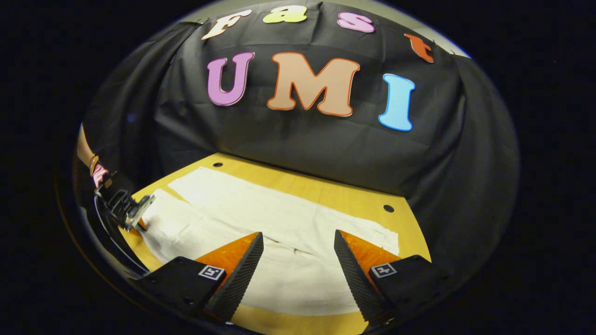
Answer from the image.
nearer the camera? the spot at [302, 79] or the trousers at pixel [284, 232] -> The trousers at pixel [284, 232].
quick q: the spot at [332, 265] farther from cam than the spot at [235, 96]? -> Nope.
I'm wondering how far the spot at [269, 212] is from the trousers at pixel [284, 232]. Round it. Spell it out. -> Nine centimetres.
